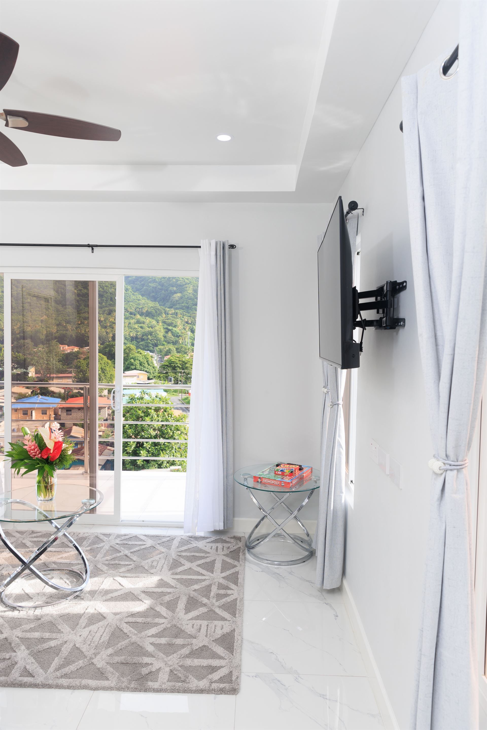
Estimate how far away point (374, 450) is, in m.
2.172
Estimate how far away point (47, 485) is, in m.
2.709
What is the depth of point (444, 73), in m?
1.110
